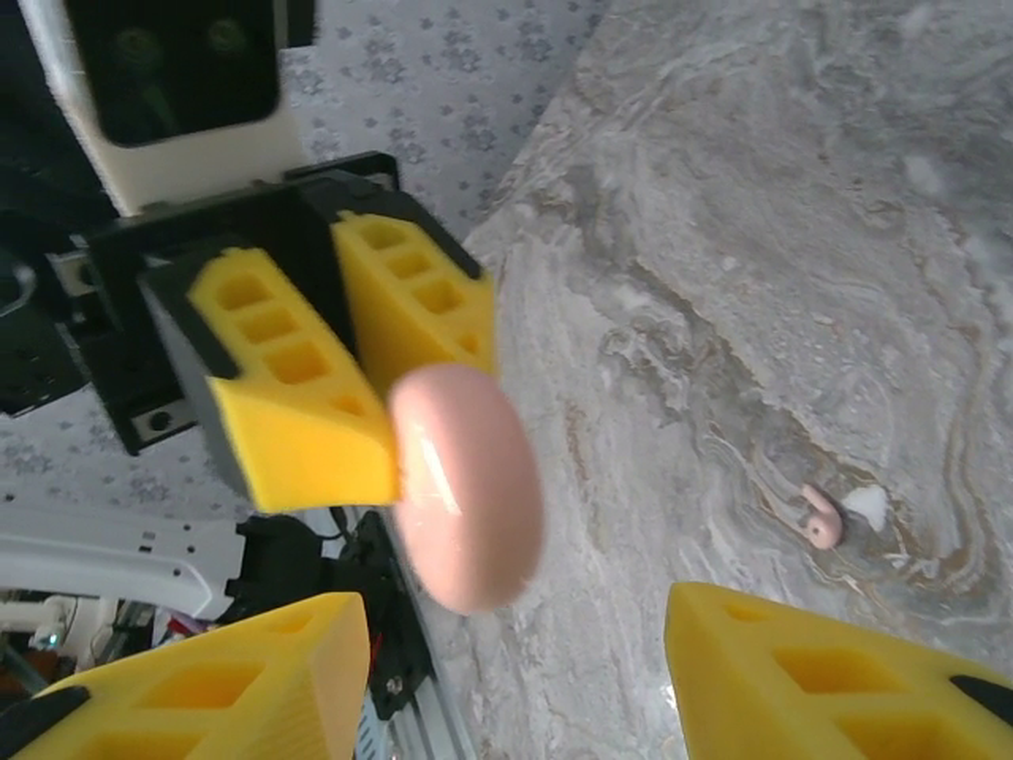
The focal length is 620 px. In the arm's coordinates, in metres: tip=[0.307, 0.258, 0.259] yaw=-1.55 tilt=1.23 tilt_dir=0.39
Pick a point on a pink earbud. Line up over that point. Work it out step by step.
Pink earbud: at (825, 526)
Spot straight below the gripper: (983, 732)
Offset right in the picture ≈ -0.029 m
Offset up in the picture ≈ 0.088 m
Picture right, in the arm's axes = (cos(yaw), sin(yaw)) = (cos(-1.55), sin(-1.55)) = (0.021, -1.000)
Picture up, in the arm's axes = (-sin(yaw), cos(yaw)) = (1.000, 0.021)
Move = offset right × picture right + offset up × picture up = -0.029 × (0.021, -1.000) + 0.088 × (1.000, 0.021) = (0.087, 0.031) m
Goal = tip + move = (0.307, 0.258) + (0.087, 0.031) = (0.394, 0.289) m
Length of the move = √(0.087² + 0.031²) = 0.092 m
Lined up already (within 0.02 m)? 0.092 ≥ 0.02, so no
